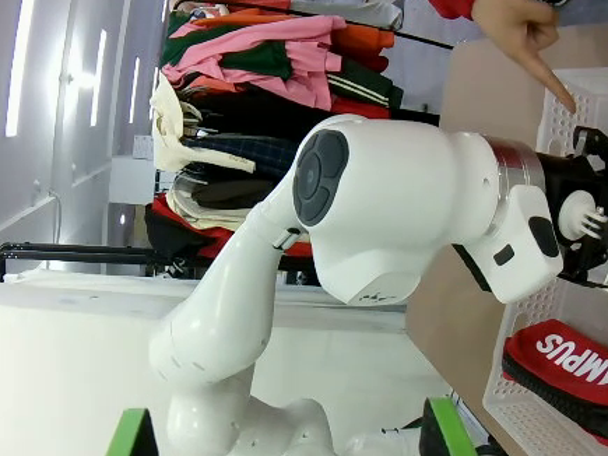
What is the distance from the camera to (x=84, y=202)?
15.940 feet

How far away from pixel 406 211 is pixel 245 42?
62.98 inches

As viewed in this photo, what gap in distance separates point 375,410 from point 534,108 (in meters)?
1.773

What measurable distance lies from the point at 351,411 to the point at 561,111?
1.842 metres

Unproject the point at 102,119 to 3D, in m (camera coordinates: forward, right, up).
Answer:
(5.313, -2.247, 1.250)

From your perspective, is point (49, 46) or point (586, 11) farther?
point (49, 46)

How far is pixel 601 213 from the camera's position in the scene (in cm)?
32.6

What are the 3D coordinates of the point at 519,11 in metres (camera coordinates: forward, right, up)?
(0.405, 0.196, 0.199)

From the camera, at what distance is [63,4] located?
3510mm

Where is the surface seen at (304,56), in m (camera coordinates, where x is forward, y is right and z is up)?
(1.778, 0.004, 0.625)

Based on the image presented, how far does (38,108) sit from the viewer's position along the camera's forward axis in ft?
10.800

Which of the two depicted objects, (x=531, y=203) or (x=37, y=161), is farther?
(x=37, y=161)

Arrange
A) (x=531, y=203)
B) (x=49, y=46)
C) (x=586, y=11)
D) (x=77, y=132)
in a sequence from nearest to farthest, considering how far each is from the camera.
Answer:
1. (x=531, y=203)
2. (x=586, y=11)
3. (x=49, y=46)
4. (x=77, y=132)

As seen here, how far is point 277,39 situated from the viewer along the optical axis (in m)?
1.771

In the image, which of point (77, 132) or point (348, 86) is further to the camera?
point (77, 132)

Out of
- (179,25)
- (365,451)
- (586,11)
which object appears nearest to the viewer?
(365,451)

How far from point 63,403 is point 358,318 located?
126.9cm

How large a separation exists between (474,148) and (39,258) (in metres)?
2.069

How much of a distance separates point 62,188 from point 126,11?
111.79 inches

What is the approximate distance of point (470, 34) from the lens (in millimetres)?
2522

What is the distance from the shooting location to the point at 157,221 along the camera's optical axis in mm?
1941

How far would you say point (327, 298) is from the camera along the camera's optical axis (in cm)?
229.9

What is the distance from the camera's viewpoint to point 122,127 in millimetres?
6006
